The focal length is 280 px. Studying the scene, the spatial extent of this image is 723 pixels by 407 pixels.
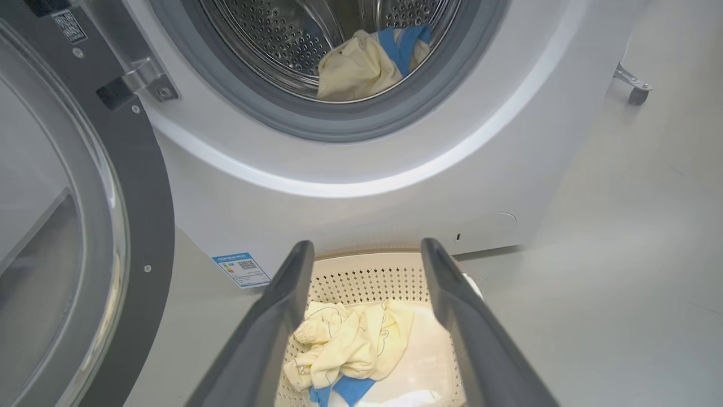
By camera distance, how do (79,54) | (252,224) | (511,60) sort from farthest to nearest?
(252,224) > (511,60) > (79,54)

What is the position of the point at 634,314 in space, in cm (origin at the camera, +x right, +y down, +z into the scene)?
(51.3, 18.6, 49.2)

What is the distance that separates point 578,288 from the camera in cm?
52.3

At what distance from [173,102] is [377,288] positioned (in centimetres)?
38.4

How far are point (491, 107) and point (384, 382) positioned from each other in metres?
0.407

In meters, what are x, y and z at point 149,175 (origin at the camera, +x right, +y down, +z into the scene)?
(-0.200, -0.038, 0.255)

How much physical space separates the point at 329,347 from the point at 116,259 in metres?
0.300

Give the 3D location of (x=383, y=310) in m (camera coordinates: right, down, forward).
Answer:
(0.038, 0.158, 0.461)

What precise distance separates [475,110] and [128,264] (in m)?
0.392

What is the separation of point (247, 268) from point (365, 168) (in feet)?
0.895

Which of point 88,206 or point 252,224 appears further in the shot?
point 252,224

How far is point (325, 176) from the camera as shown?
391 millimetres

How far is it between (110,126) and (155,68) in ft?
0.264

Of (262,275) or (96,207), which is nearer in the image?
(96,207)

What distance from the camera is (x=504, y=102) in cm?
32.0

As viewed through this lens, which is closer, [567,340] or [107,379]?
[107,379]

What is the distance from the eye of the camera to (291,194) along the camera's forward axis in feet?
1.235

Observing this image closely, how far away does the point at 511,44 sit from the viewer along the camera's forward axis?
0.282 m

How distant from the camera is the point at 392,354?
16.65 inches

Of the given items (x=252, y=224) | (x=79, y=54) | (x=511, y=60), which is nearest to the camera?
(x=79, y=54)

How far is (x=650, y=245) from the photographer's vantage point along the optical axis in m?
0.592

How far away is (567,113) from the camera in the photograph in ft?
1.089

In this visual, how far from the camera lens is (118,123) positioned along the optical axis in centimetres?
22.8
